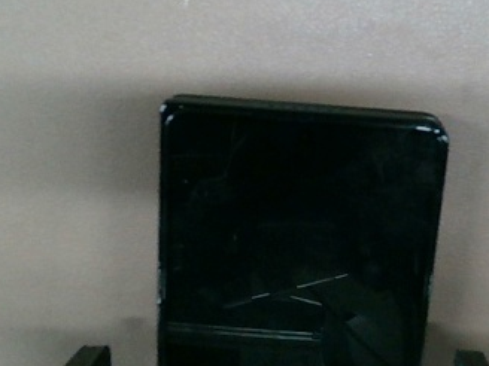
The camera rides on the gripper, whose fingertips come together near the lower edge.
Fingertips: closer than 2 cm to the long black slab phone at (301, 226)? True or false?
false
